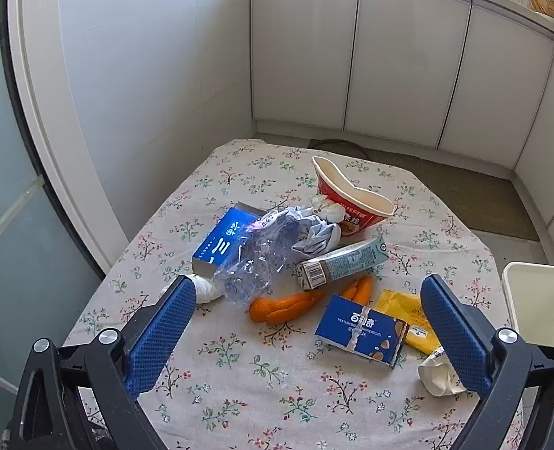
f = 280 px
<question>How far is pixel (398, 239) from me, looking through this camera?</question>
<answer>0.417 m</answer>
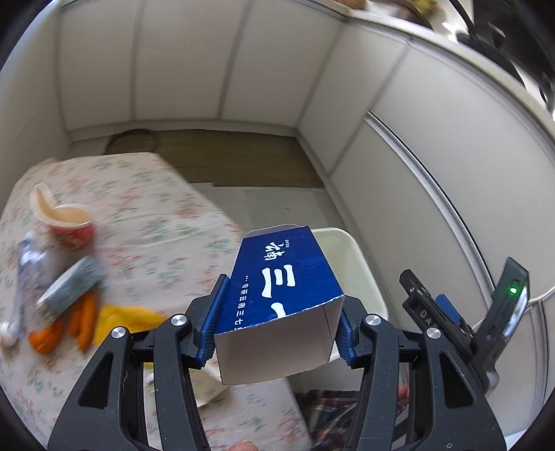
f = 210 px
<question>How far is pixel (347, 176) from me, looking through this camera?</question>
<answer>0.732 m</answer>
